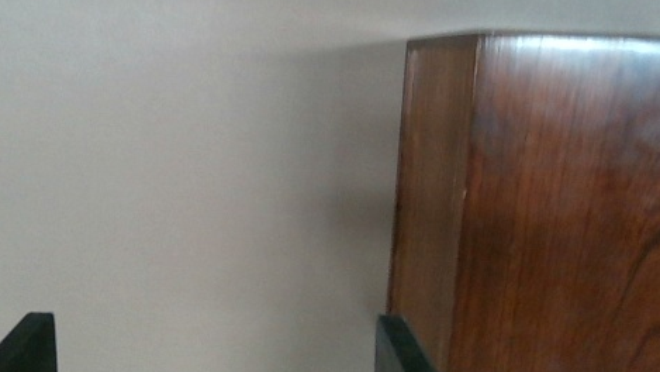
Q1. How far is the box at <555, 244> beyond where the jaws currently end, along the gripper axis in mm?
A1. 220 mm.

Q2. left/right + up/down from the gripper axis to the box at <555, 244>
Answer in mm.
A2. Right by 228 mm, then down by 34 mm.

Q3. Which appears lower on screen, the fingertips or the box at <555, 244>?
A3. The fingertips.

